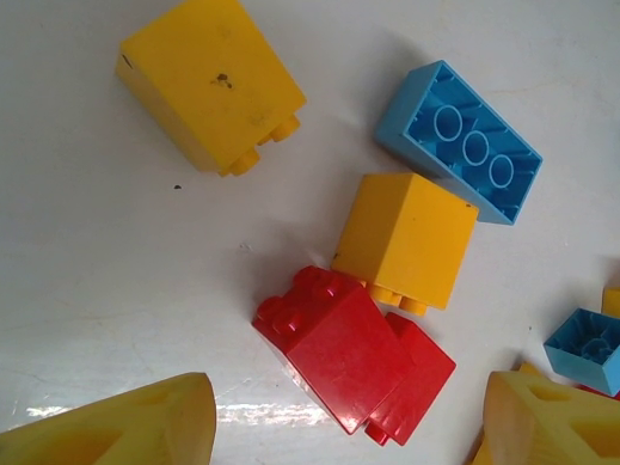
If the picture were mirrored top-to-bottom, would the red lego @ <325, 324> then sit nearer the bottom edge than the blue lego @ <437, 123>?
no

Using only one horizontal arrow key, which one, left or right, walks a crosshair from the yellow lego @ <201, 66> onto the blue lego @ <437, 123>?
right

If this photo were printed on clear film and viewed from the back, would the red lego @ <325, 324> be on the right or left of the blue lego @ <437, 123>?
right

If this photo were flipped horizontally, left to right, would the red lego @ <325, 324> be on the left or right side of the yellow lego @ <201, 66>?
left

Measuring in pixels up from the bottom edge of the photo, is the blue lego @ <437, 123> at a lesser height than the red lego @ <325, 324>?
no

